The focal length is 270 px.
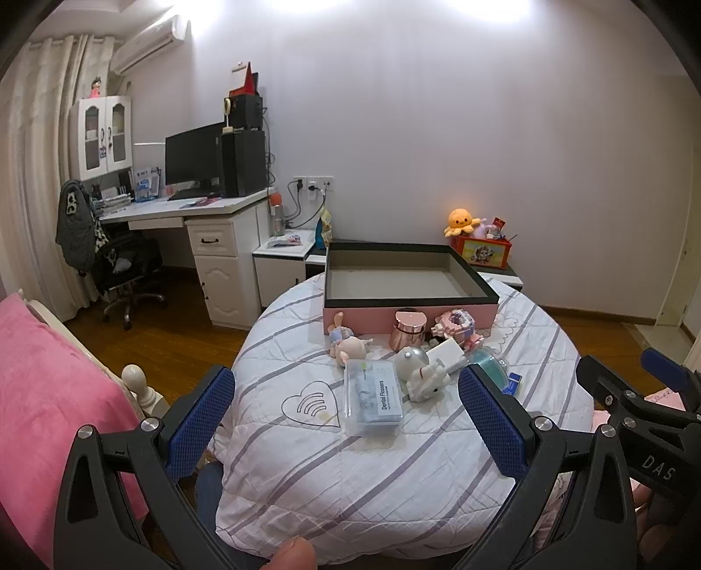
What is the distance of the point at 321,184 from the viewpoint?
5.042 ft

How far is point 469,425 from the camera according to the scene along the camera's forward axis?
25.2 cm

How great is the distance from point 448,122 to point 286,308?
1.420 meters

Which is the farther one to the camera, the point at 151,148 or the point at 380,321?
the point at 151,148

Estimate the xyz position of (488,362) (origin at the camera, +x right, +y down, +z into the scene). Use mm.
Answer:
(169, 87, 275)

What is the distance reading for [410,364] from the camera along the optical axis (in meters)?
0.299

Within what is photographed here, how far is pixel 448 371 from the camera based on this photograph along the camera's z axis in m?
0.315

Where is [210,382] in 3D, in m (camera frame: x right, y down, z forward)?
(-0.050, 0.035, 0.087)

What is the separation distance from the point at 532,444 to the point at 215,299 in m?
1.577

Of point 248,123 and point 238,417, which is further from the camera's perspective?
point 248,123

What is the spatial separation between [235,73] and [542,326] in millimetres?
1722

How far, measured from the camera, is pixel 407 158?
1386 mm

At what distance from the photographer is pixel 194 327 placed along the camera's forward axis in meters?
1.490

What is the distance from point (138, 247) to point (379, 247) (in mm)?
1775

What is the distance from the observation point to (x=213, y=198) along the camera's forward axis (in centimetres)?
133.9

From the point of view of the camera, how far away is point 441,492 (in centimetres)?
18.7

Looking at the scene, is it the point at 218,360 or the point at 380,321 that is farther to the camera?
the point at 218,360
